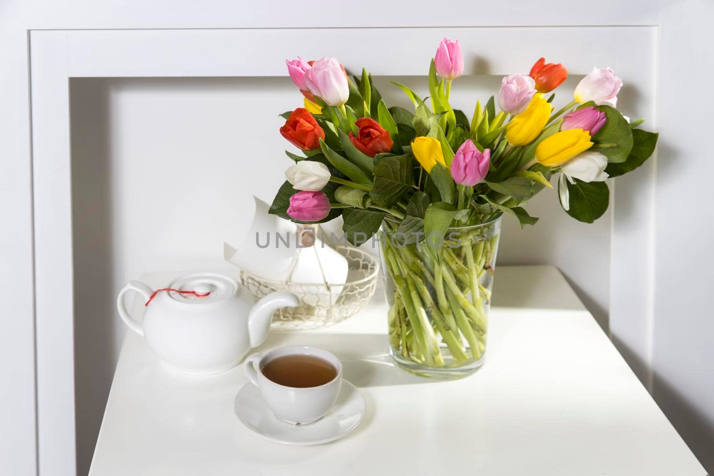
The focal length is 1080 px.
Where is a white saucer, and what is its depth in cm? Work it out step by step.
Pixel: (305, 432)
Endpoints: (235, 414), (361, 418)
Size in the image = sqrt((361 - 235)^2 + (418 - 414)^2) = 126 px
True size: about 14.1 cm
Distance from the camera = focal length * true size / size in the image = 1080 * 14.1 / 126 = 120.9 cm
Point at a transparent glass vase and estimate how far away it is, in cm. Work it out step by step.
Pixel: (439, 297)
Endpoints: (435, 378), (450, 228)
Size in the image = sqrt((450 - 435)^2 + (378 - 228)^2) = 151 px
True size: about 17.7 cm
Distance from the camera = focal length * true size / size in the image = 1080 * 17.7 / 151 = 126.6 cm
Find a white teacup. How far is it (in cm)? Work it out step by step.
Pixel: (295, 396)
Endpoints: (243, 366), (334, 403)
Size in the image = sqrt((334 - 243)^2 + (403 - 366)^2) = 98 px
True size: about 10.8 cm
Distance from the camera = focal length * true size / size in the image = 1080 * 10.8 / 98 = 119.0 cm
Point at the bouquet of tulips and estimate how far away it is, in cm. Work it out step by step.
Pixel: (448, 180)
Endpoints: (271, 212), (656, 135)
Size in the image = sqrt((656 - 271)^2 + (212 - 135)^2) = 393 px
True size: about 44.1 cm
Distance from the camera = focal length * true size / size in the image = 1080 * 44.1 / 393 = 121.2 cm
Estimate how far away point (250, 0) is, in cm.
139.4
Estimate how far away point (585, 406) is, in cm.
125.5
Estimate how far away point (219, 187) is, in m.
1.568
